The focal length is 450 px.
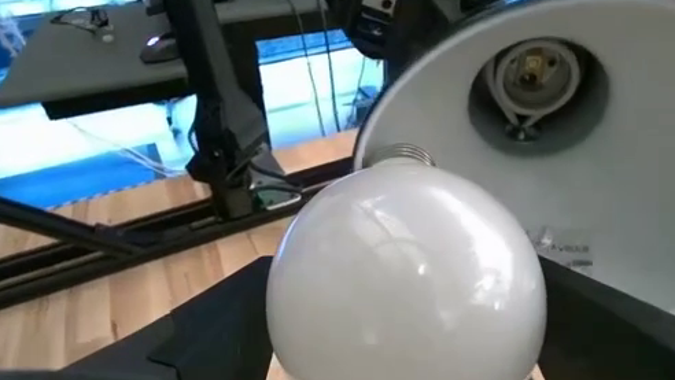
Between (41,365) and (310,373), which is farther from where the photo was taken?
(41,365)

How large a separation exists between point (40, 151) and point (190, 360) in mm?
2836

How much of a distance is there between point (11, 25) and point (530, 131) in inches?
122.62

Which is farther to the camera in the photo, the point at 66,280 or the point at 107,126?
the point at 107,126

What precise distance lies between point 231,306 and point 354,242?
0.079ft

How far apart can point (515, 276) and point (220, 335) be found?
52 mm

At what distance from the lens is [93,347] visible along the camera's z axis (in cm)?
46.9

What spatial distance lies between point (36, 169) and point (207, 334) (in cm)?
270.1

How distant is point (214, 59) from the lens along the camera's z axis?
0.475 meters

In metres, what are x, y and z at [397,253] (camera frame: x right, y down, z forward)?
(0.011, 0.011, 0.077)

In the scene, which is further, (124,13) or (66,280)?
(124,13)

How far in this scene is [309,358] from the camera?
80 mm

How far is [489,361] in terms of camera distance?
7.5 centimetres

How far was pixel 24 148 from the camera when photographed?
246.3 centimetres

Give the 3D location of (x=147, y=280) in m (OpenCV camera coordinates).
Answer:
(-0.230, 0.110, 0.547)

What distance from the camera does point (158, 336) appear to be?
0.067 m

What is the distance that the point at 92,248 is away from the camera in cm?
53.7

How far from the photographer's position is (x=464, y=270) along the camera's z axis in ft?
0.250

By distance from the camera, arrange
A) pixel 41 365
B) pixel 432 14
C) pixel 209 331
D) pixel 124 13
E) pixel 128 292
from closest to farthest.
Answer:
pixel 209 331
pixel 432 14
pixel 41 365
pixel 128 292
pixel 124 13

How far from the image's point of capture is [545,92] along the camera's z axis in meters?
0.197

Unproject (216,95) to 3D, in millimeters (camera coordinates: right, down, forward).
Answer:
(-131, -103, 491)

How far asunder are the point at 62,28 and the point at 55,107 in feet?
1.148

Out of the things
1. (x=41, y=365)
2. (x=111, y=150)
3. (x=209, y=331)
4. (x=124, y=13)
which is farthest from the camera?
(x=111, y=150)
